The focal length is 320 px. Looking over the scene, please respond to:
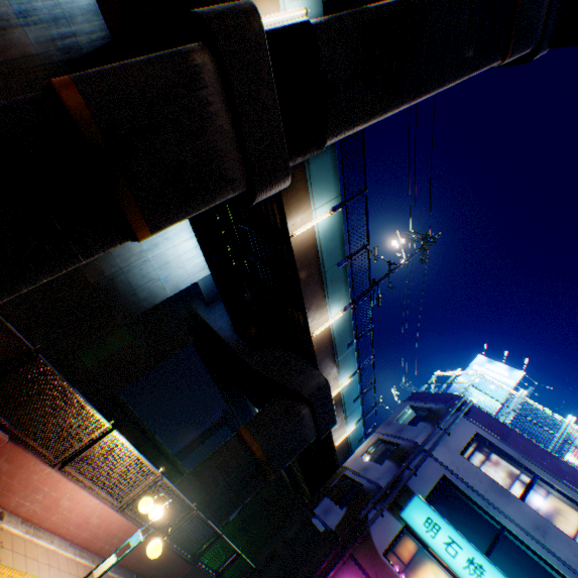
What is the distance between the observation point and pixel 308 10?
8163mm

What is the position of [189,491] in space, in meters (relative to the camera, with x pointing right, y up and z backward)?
(-4.08, -8.21, -13.16)

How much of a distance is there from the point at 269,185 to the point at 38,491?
8565 millimetres

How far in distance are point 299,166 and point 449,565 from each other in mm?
16564

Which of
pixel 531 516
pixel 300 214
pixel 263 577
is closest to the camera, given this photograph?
pixel 300 214

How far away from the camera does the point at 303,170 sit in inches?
408

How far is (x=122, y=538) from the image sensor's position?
844 cm

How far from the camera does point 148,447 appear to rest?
1004 inches

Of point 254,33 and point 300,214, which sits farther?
point 300,214

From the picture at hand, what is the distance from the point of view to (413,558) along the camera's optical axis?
14380 mm

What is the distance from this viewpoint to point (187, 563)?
10914 millimetres

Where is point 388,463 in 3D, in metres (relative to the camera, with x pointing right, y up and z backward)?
(5.13, -8.98, -17.03)

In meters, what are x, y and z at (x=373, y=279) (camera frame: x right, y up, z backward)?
(4.45, 0.52, -17.22)

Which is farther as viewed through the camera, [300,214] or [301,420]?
[301,420]

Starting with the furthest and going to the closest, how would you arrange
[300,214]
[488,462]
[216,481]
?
[488,462] → [216,481] → [300,214]

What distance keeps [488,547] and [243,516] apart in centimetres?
3319

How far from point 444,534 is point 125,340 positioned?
19.8 meters

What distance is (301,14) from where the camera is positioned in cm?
811

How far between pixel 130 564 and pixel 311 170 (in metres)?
12.8

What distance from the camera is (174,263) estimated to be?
1829cm

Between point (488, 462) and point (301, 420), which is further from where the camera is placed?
point (488, 462)

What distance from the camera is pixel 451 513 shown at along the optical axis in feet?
50.4

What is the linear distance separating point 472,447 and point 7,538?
19.0 m
